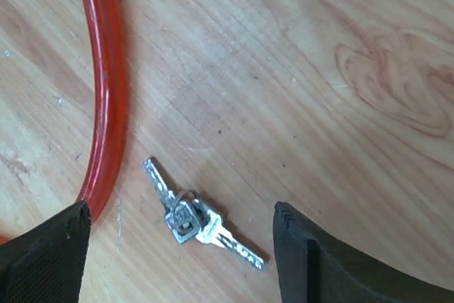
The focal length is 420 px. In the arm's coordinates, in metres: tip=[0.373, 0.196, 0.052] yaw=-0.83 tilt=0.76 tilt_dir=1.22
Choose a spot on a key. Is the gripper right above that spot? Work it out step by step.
Key: at (213, 235)
Where the gripper would land: (217, 188)
Gap right in the picture ≈ 0.000 m
Gap up in the picture ≈ -0.021 m
Picture right, in the arm's axes = (cos(yaw), sin(yaw)) = (cos(-0.83), sin(-0.83)) = (0.675, -0.738)
Picture up, in the arm's axes = (-sin(yaw), cos(yaw)) = (0.738, 0.675)
Move = gap right × picture right + gap up × picture up = 0.000 × (0.675, -0.738) + (-0.021) × (0.738, 0.675) = (-0.015, -0.014) m
Target = tip + move = (0.373, 0.196) + (-0.015, -0.014) = (0.358, 0.182) m
Distance to move = √((-0.015)² + (-0.014)²) = 0.021 m
Lined up (within 0.02 m)? 0.021 ≥ 0.02, so no
